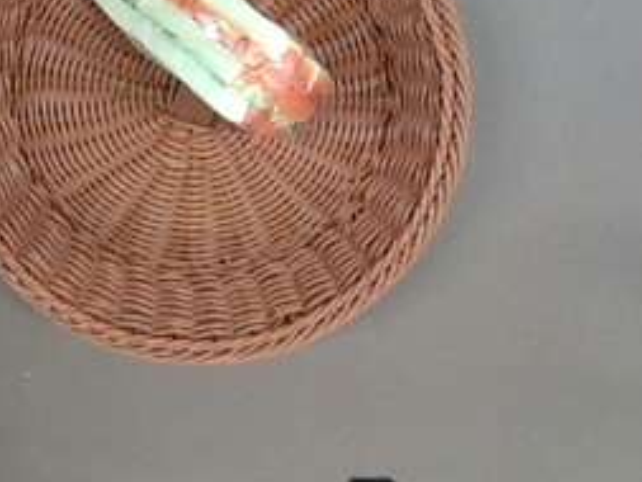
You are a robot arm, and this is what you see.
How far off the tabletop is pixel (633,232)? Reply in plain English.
Its height is 0.0 cm.
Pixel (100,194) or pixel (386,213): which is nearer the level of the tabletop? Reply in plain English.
It's pixel (100,194).
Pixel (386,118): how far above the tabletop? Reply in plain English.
Its height is 1.8 cm.
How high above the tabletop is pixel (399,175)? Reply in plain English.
Its height is 3.6 cm.
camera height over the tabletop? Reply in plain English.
It's 57.9 cm up.
